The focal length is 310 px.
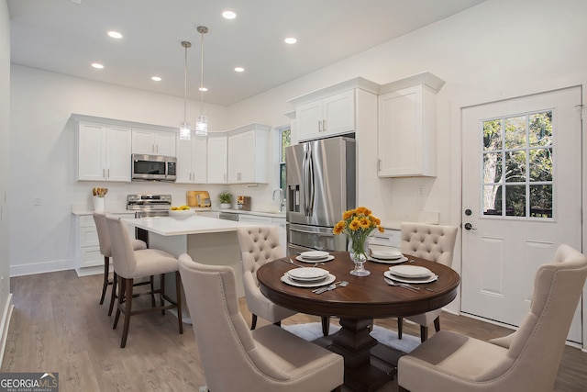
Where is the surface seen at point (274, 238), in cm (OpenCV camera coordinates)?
(-16, 36, 267)

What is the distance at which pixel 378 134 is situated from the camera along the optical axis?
371cm

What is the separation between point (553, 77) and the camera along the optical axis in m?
2.67

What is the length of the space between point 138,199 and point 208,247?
3.31 m

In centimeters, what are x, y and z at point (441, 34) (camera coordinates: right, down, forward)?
(161, -175, 340)

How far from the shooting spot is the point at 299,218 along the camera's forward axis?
13.1 ft

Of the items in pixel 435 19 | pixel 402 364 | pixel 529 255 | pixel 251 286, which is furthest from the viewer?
pixel 435 19

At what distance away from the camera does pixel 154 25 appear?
140 inches

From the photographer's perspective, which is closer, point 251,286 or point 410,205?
point 251,286

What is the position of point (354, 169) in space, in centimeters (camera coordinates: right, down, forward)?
(70, -30, 359)

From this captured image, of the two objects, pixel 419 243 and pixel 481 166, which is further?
pixel 481 166

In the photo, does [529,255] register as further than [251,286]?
Yes

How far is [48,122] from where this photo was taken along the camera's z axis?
4930mm

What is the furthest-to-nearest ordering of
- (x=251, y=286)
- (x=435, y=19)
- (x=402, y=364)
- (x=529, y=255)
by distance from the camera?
(x=435, y=19), (x=529, y=255), (x=251, y=286), (x=402, y=364)

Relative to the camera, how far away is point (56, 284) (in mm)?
4215

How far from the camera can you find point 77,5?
10.4ft

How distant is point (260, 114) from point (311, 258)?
4.38 m

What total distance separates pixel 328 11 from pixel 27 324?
13.7ft

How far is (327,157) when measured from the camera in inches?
142

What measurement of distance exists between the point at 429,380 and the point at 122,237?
2.34 m

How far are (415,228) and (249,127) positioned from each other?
12.6ft

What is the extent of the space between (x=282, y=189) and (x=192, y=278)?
169 inches

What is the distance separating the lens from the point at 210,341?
1227 millimetres
